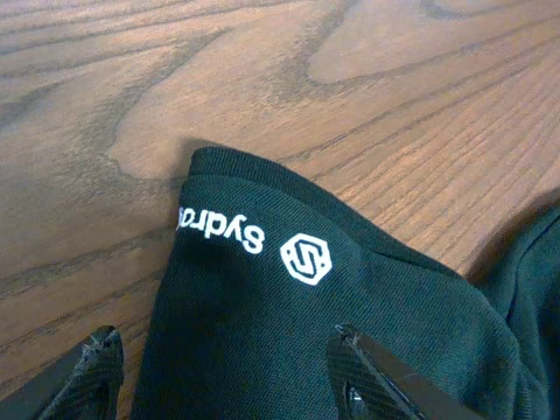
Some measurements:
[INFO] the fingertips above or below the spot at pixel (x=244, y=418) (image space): above
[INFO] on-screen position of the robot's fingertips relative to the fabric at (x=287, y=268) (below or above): below
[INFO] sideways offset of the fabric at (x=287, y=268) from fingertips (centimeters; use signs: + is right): +2.2
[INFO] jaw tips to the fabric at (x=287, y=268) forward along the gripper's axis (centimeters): 4.0
